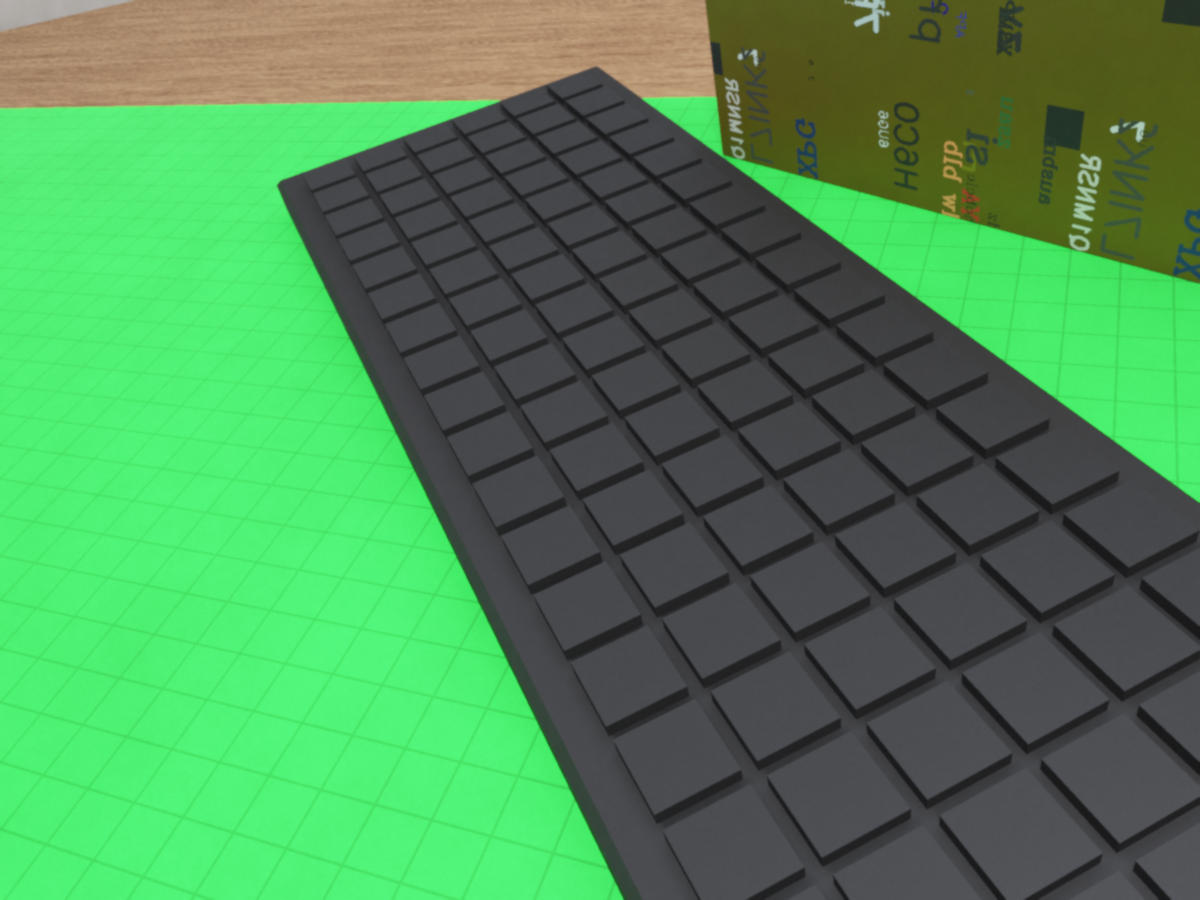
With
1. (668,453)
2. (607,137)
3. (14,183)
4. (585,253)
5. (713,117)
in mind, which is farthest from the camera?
(14,183)

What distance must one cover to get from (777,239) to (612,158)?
7.8cm

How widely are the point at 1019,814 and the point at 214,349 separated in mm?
265

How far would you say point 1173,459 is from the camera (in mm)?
229

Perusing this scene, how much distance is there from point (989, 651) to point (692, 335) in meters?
0.110

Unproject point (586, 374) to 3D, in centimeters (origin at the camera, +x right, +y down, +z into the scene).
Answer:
(-0.3, -1.9, 26.4)

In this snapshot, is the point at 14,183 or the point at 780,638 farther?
the point at 14,183

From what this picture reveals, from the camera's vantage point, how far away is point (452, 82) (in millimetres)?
2242

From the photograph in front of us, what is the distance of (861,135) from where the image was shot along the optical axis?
0.317 metres

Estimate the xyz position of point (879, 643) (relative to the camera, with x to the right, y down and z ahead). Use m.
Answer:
(0.049, 0.034, 0.187)

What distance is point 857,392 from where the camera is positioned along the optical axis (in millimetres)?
237

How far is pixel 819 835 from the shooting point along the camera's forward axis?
0.536 ft

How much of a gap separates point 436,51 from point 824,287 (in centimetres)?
232.8

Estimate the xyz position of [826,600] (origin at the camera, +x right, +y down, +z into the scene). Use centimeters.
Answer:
(4.2, 2.8, 19.6)

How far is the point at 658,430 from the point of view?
0.787ft

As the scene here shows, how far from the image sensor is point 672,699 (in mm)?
188

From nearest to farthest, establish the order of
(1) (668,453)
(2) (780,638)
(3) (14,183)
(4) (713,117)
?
(2) (780,638), (1) (668,453), (4) (713,117), (3) (14,183)

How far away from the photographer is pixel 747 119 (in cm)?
34.7

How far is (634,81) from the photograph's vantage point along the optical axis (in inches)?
81.82

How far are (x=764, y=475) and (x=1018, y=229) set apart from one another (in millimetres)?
127

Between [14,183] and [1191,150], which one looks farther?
[14,183]

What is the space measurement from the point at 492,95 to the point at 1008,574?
211.4 cm
